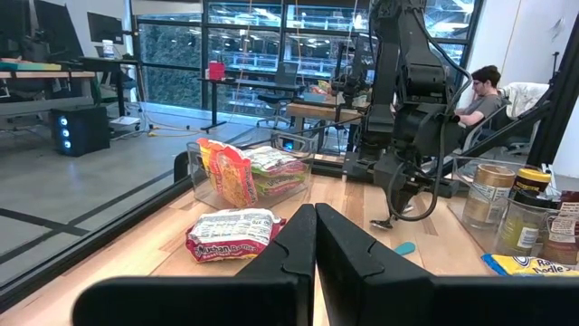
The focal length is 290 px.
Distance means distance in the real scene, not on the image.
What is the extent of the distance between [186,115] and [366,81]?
3.603m

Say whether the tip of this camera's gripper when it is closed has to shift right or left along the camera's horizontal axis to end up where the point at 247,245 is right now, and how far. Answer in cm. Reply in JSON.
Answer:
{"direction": "left", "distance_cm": 6.5}

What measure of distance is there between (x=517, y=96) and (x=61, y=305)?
3.789 metres

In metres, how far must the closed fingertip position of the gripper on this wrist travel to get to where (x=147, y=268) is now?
0.350

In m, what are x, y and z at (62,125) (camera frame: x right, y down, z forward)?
(-2.388, -0.423, 3.029)

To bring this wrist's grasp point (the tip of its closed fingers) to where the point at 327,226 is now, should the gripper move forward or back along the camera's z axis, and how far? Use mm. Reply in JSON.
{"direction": "back", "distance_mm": 24}

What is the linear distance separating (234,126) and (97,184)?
89.78 inches

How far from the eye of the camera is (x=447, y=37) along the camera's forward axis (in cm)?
411.6

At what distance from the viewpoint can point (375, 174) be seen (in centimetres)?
49.6

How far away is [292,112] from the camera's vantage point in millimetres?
2039

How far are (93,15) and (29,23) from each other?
0.738 metres

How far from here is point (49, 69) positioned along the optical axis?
2.958m

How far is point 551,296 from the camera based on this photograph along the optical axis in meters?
0.035

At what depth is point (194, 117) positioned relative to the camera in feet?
15.867

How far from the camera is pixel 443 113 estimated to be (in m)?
0.418

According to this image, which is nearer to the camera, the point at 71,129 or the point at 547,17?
the point at 71,129

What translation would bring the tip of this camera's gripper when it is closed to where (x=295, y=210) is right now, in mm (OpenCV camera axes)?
(-2, 66, 452)

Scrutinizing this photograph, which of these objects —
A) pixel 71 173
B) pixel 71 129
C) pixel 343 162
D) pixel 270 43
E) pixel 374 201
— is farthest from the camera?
pixel 270 43

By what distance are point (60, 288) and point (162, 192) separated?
240 millimetres

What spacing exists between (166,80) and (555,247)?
17.260 feet

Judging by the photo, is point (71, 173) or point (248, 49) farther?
point (248, 49)

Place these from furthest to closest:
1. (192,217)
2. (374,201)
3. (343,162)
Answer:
(343,162) → (374,201) → (192,217)

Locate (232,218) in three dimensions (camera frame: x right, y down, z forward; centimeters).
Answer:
(-8.2, 7.4, 41.0)

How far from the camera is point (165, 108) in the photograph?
4961 mm

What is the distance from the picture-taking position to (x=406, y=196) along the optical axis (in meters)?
0.523

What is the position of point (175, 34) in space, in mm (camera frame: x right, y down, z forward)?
(-1829, -2061, 4577)

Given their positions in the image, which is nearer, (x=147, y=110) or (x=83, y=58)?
(x=83, y=58)
